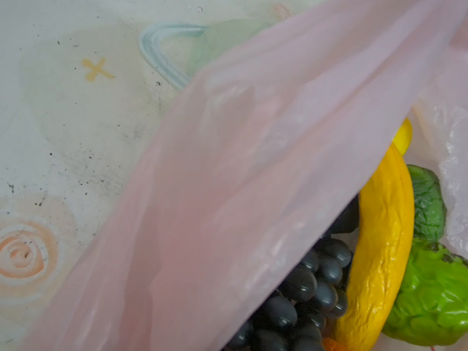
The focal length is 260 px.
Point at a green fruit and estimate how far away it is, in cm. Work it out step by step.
Position in the image: (438, 309)
Endpoints: (426, 345), (456, 255)
Apparent size = √((456 − 426)² + (345 − 255)²) = 95 px
True size ≈ 6.1 cm
Depth = focal length × true size ÷ apparent size = 260 × 6.1 ÷ 95 = 16.7 cm
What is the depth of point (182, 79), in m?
0.226
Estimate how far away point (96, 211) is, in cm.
17.2
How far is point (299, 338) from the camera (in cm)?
13.3
